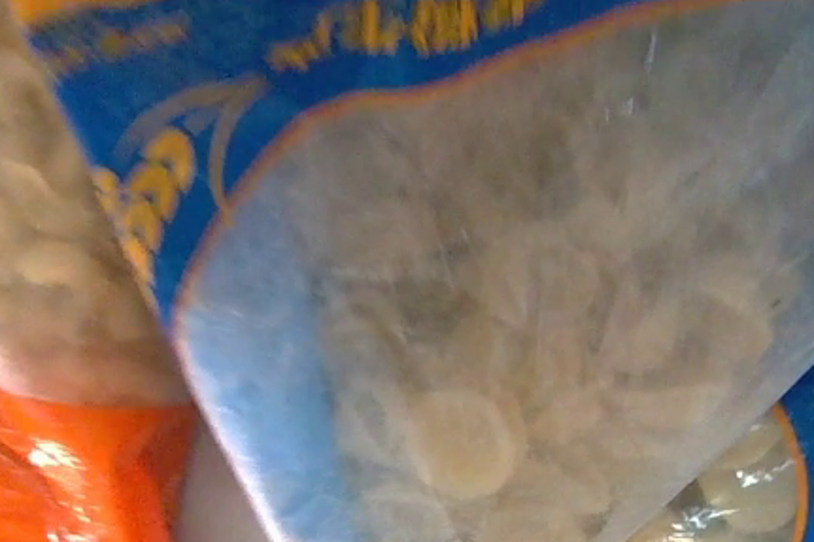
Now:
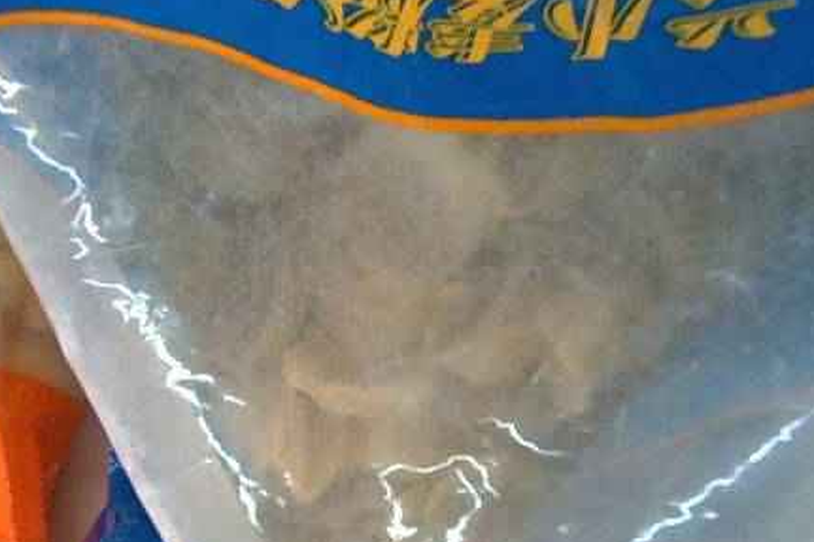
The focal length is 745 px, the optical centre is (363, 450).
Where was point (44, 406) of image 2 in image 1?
[149, 430]
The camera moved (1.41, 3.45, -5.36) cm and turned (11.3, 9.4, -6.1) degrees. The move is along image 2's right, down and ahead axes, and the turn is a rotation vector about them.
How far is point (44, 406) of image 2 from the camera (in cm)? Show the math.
Same point in image 1: (149, 430)
Lens distortion: small
Without the rotation = (149, 430) rotated by (-11.3, -9.4, 6.1) degrees = (1, 550)
Disparity in y = 550 - 406 = 144 px
Pixels from centre = 550 - 450 = 100 px
Depth = (focal length * move down - pixels from centre * move ahead) / disparity = (745 * 3.45 - 100 * (-5.36)) / 144 = (2570.25 - (-536)) / 144 = 3106.25 / 144 = 21.6 cm
